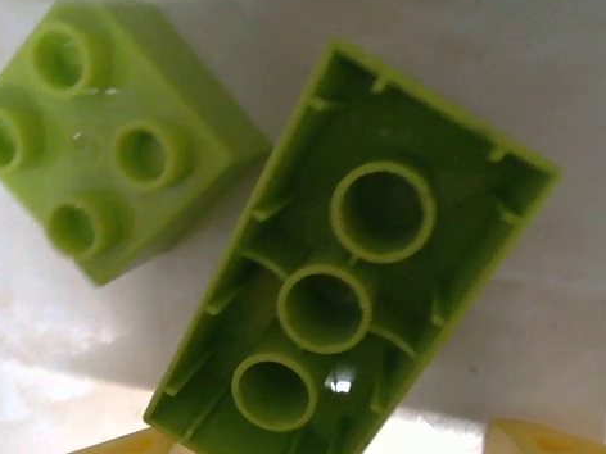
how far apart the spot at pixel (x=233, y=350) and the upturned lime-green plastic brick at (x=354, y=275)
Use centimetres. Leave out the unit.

3.1

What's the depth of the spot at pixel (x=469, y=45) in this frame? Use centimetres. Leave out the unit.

7.7

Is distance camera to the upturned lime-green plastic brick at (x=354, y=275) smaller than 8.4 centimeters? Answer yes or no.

Yes

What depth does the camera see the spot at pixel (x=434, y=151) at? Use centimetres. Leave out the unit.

7.0

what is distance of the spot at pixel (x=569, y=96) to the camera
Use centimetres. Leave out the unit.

7.5

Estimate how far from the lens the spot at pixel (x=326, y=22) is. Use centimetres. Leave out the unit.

8.1

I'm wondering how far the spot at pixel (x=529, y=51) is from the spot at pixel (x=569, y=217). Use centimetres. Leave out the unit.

2.7

